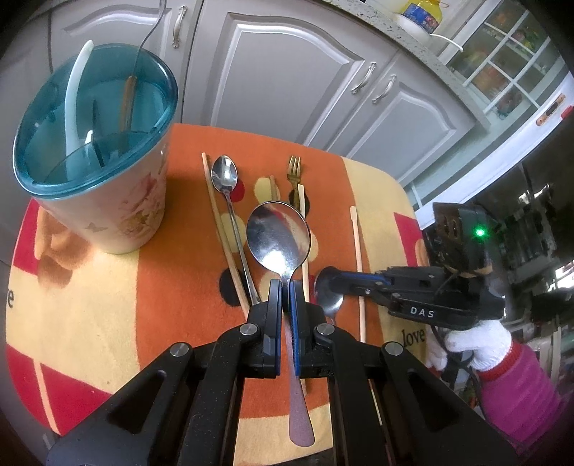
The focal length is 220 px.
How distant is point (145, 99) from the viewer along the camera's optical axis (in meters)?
0.12

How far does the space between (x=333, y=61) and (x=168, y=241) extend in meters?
0.51

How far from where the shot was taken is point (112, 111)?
115 mm

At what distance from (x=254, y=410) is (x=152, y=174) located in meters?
0.20

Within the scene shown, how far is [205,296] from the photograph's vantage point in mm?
179

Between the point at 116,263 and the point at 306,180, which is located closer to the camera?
the point at 116,263

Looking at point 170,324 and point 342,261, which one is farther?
point 342,261

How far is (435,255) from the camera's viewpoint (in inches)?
31.52

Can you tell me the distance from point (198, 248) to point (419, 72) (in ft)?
2.11

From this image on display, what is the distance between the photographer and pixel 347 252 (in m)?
0.26

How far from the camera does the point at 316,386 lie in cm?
17.5

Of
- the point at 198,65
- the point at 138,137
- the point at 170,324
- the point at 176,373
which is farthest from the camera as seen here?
the point at 198,65

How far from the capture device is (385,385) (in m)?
0.06

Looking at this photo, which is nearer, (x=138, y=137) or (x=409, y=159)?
(x=138, y=137)

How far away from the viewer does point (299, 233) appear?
126mm

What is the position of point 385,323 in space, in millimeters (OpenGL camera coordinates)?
(125, -110, -235)

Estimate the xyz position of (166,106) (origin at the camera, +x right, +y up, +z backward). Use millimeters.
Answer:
(-71, 77, -103)

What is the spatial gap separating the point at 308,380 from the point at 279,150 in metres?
0.28

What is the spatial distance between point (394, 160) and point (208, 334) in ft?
2.65

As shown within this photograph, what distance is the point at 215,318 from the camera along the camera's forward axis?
17.4 cm

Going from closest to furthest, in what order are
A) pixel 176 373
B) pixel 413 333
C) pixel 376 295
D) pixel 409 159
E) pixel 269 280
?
pixel 176 373
pixel 376 295
pixel 269 280
pixel 413 333
pixel 409 159

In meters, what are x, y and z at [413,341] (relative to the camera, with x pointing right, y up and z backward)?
(0.178, -0.147, -0.239)

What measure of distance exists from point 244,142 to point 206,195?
102mm
